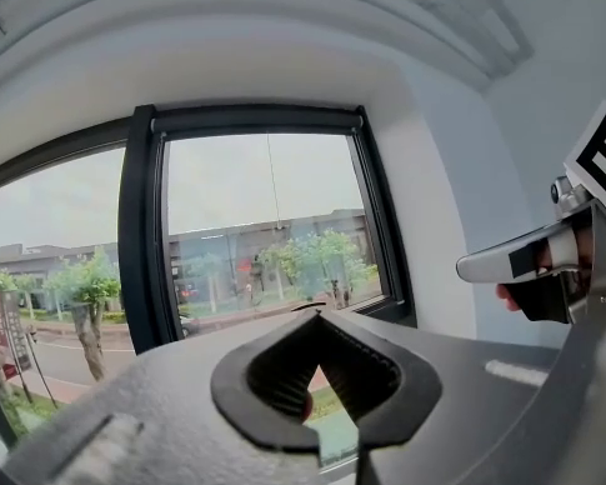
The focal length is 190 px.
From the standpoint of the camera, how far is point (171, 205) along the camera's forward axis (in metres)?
0.571

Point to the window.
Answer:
(261,230)

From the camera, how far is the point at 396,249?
2.425 feet

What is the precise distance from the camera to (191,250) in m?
0.585

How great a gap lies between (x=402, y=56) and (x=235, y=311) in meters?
1.167

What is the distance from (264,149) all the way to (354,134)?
1.407ft

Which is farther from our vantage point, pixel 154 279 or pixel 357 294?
pixel 357 294

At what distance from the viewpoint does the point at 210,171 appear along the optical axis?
617mm

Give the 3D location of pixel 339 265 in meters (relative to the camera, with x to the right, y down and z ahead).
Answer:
(0.138, 0.090, 0.716)

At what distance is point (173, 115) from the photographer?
1.757 feet

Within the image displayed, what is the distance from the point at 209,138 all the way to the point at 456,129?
98.8 cm

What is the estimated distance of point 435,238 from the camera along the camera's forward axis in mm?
590

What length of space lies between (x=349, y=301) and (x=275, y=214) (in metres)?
0.437

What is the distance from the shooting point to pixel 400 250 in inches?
28.71

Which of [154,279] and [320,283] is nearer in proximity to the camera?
[154,279]

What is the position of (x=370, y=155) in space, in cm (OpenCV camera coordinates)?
(30.7, -39.3, 76.8)

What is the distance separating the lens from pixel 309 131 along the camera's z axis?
0.721 meters
